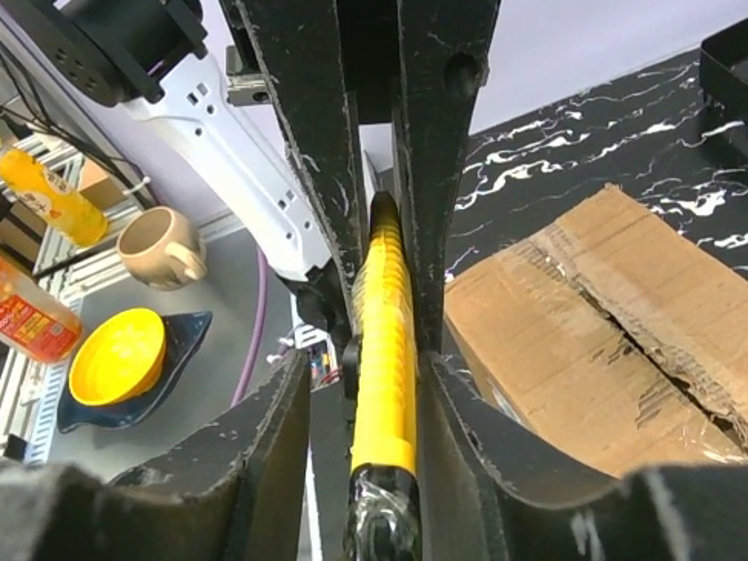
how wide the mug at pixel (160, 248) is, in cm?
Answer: 9.8cm
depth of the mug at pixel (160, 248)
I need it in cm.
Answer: 73.5cm
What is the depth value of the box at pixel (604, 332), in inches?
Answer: 13.8in
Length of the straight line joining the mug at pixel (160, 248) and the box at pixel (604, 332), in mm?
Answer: 555mm
